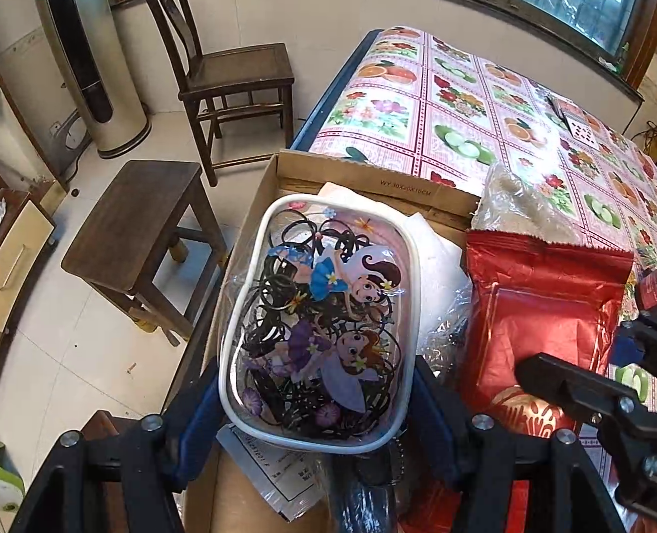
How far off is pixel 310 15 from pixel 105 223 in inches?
45.77

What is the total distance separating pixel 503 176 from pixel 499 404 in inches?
5.96

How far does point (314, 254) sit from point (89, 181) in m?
1.867

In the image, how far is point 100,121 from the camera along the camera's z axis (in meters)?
1.198

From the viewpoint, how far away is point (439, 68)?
1.383 feet

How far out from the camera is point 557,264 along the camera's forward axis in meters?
0.138

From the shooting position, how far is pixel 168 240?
62.4 cm

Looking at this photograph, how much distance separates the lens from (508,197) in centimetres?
17.9

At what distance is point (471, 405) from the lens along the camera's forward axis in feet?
0.398

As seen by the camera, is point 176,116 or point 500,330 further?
point 176,116

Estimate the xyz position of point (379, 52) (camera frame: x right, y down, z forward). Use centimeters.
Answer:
(8.9, -36.5, 42.7)

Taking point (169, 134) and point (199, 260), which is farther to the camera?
point (169, 134)

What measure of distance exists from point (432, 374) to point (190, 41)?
129.7cm

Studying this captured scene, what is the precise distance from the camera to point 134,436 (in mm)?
61

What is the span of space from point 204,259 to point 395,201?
982 mm

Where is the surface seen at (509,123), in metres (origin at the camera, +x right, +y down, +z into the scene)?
(0.281, -0.224, 0.382)

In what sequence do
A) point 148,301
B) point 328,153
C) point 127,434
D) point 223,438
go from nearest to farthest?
point 127,434, point 223,438, point 328,153, point 148,301

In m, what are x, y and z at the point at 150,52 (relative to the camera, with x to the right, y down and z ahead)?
(-0.973, -1.224, 1.199)

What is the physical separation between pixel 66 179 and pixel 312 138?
188.3cm

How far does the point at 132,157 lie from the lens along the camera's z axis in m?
1.407

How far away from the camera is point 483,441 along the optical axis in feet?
0.210

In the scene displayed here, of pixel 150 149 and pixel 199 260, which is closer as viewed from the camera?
pixel 199 260

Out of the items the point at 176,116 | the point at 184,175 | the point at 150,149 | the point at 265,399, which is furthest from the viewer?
the point at 176,116
